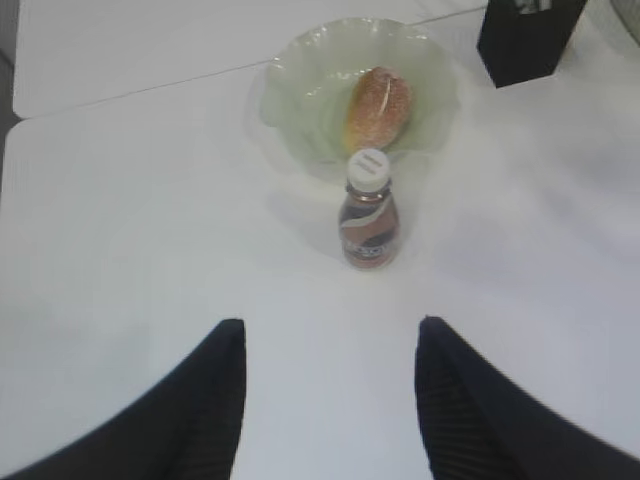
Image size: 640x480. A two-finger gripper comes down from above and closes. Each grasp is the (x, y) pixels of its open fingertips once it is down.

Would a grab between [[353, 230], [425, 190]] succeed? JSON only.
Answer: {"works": false, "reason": "slips"}

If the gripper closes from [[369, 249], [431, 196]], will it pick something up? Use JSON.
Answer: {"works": false, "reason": "misses"}

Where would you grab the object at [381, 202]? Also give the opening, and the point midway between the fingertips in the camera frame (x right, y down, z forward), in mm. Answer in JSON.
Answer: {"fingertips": [[333, 195], [403, 193]], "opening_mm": 56, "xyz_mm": [38, -24, 394]}

